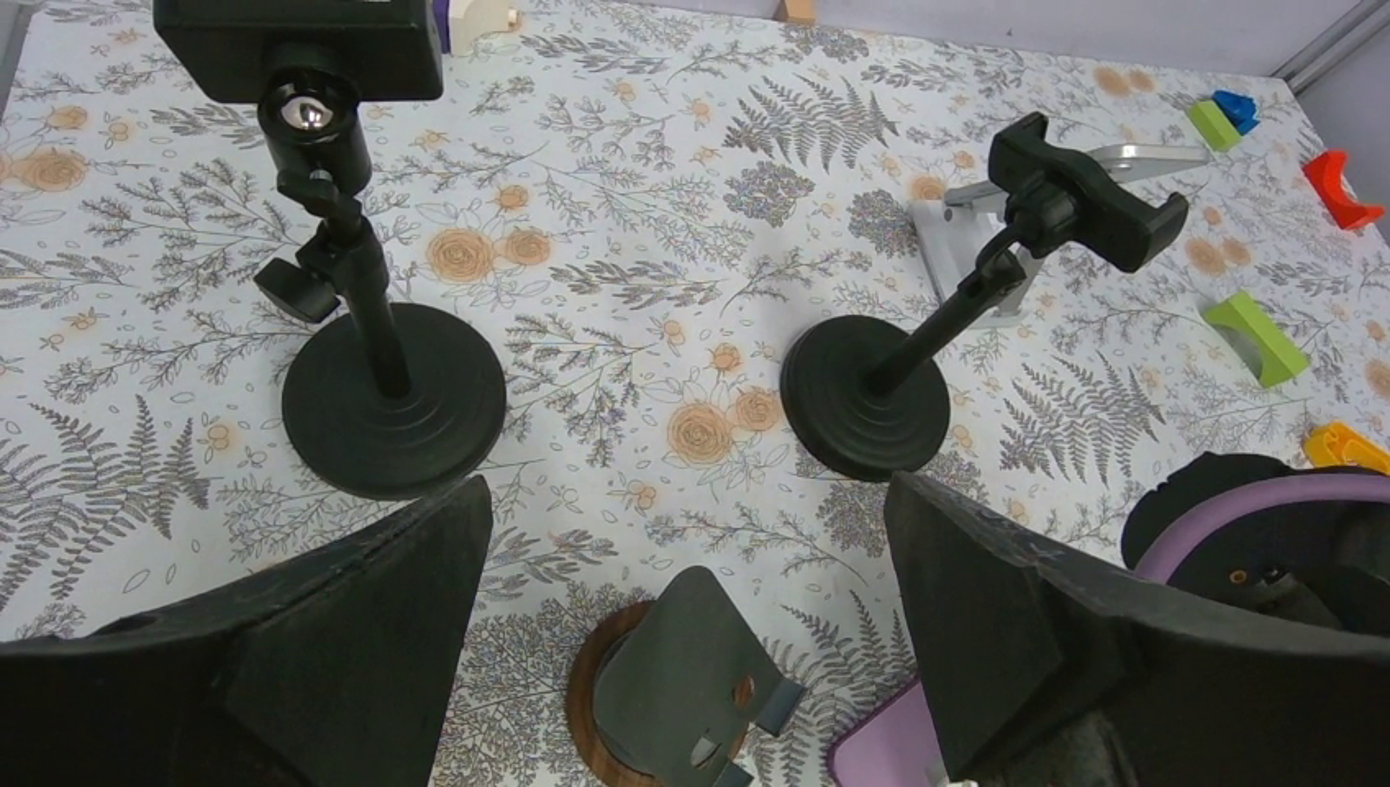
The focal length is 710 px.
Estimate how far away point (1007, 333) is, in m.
0.51
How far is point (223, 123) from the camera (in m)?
0.43
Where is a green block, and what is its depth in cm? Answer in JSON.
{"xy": [1238, 315], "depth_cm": 55.1}
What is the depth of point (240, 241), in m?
0.40
